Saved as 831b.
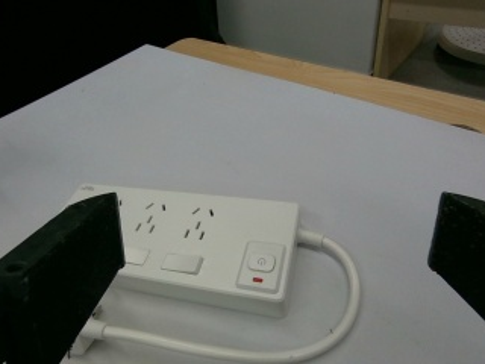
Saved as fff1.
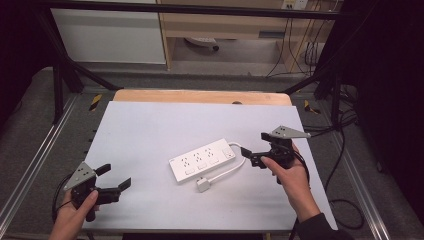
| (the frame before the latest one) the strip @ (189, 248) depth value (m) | 0.249 |
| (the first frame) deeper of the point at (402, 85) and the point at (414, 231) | point at (402, 85) |
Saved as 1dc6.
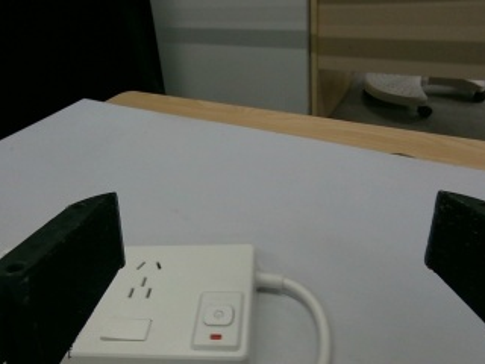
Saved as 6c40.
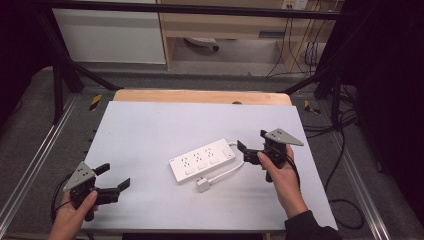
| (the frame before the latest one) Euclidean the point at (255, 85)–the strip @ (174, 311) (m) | 1.446 |
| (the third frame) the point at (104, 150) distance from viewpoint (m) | 0.444 |
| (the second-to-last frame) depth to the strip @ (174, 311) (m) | 0.209 |
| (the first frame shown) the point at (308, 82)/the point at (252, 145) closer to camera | point at (252, 145) |
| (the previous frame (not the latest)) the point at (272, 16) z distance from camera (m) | 1.348 |
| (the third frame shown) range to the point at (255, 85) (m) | 1.549 |
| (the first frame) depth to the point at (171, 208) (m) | 0.281 |
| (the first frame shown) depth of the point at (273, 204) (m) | 0.268 |
